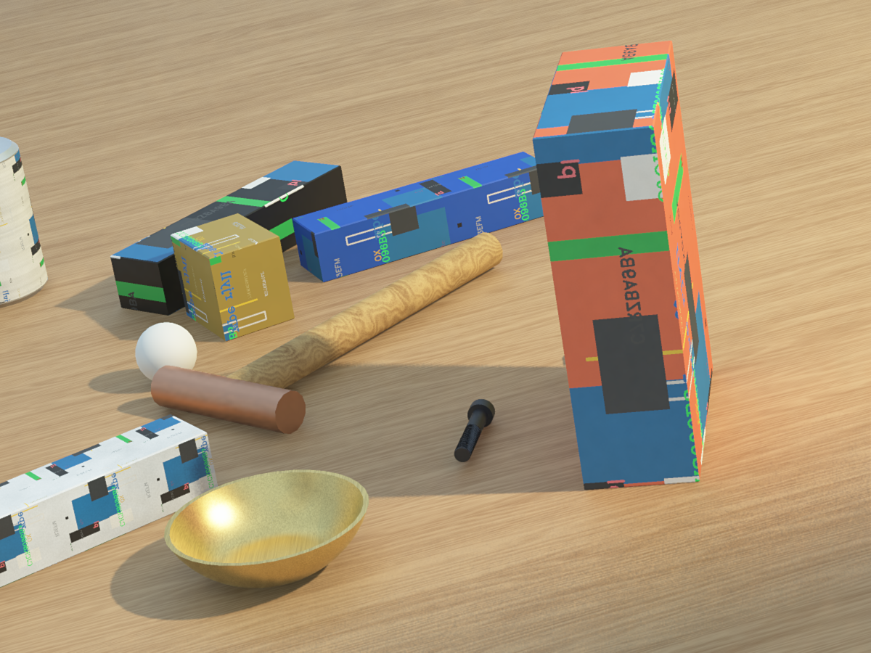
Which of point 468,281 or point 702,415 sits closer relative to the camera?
point 702,415

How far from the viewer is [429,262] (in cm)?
175.9

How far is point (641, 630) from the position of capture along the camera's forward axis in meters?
1.295

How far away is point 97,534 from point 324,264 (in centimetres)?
39.1

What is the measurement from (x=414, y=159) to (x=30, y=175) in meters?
0.343

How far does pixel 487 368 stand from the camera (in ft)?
5.363

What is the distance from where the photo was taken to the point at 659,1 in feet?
7.754

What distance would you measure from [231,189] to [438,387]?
0.482 m

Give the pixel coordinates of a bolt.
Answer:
[474, 428]

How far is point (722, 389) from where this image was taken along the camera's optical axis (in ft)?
5.079

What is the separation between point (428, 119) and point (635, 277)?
0.765 meters

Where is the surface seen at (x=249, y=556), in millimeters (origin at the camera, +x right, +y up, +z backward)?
(-102, -126, -1431)

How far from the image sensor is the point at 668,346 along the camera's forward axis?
1.409 metres

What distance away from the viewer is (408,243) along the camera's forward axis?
183.9 centimetres

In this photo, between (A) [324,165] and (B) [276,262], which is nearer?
(B) [276,262]

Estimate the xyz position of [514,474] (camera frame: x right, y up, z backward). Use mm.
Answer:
(45, -84, -1485)

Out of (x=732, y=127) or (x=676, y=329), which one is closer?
(x=676, y=329)

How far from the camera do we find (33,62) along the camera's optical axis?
8.231 feet
